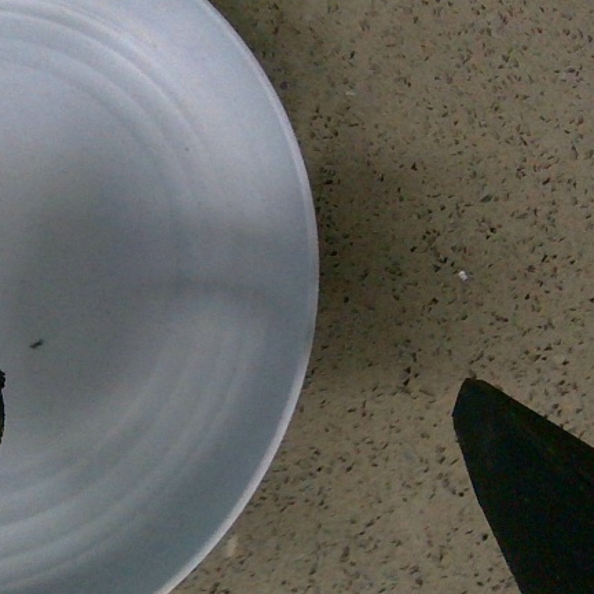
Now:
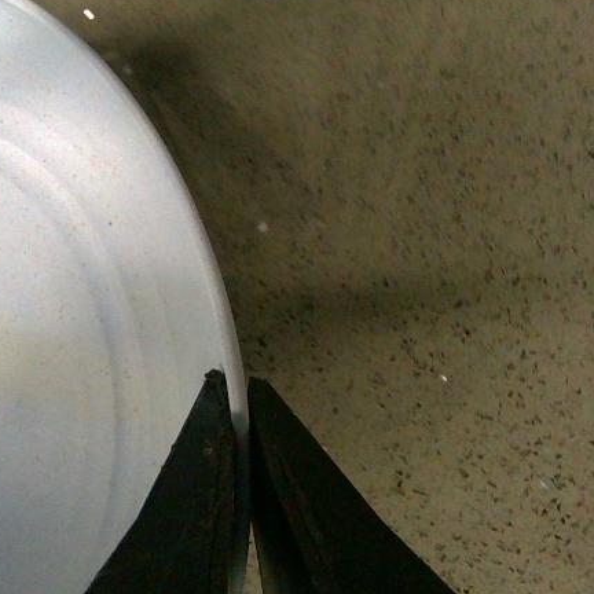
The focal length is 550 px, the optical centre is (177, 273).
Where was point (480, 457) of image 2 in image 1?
[495, 362]
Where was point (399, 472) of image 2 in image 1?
[412, 373]
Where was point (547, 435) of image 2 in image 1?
[562, 343]
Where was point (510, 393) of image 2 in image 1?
[530, 298]
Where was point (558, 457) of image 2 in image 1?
[570, 366]
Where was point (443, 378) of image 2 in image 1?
[465, 277]
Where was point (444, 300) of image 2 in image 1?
[473, 194]
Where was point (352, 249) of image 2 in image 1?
[379, 128]
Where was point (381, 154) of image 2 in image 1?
[417, 30]
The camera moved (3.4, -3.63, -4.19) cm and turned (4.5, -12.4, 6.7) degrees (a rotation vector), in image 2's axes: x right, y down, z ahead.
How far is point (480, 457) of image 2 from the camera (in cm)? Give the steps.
Match in image 1: (495, 362)
Lens distortion: small
With the camera's turn undone = (495, 362) rotated by (-4.5, 12.4, -6.7) degrees = (700, 374)
Shift in x = 700 - 480 = 220 px
Pixels from centre = 700 - 177 = 523 px
Depth = (focal length * move right - pixels from centre * move ahead) / shift = (550 * 3.4 - 523 * (-4.19)) / 220 = (1870 - (-2191.37)) / 220 = 4061.37 / 220 = 18.5 cm
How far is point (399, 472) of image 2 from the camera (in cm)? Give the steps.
Match in image 1: (412, 373)
Lens distortion: small
With the camera's turn undone = (412, 373) rotated by (-4.5, 12.4, -6.7) degrees = (591, 395)
Shift in x = 591 - 399 = 192 px
Pixels from centre = 591 - 177 = 414 px
Depth = (focal length * move right - pixels from centre * move ahead) / shift = (550 * 3.4 - 414 * (-4.19)) / 192 = (1870 - (-1734.66)) / 192 = 3604.66 / 192 = 18.8 cm
